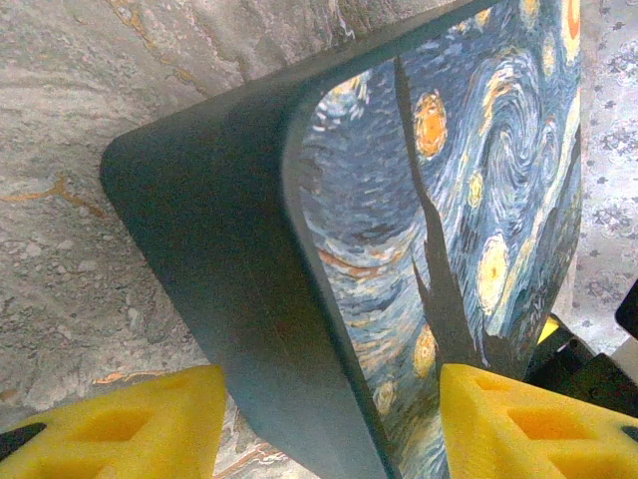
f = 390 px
The range from the camera to the point at (491, 17) is 9.0 cm.
Looking at the point at (511, 311) and the point at (565, 381), the one further back is the point at (565, 381).
The camera sees the point at (377, 355) at a depth of 7.0 cm.
The z-distance from the camera to the point at (130, 315) is 11.1 cm.
Comparing how far the point at (274, 395) and the point at (337, 391) are from the camera, the farther is the point at (274, 395).
Measured point to point, the point at (511, 311) and the point at (565, 381) are 15.5 cm apart.
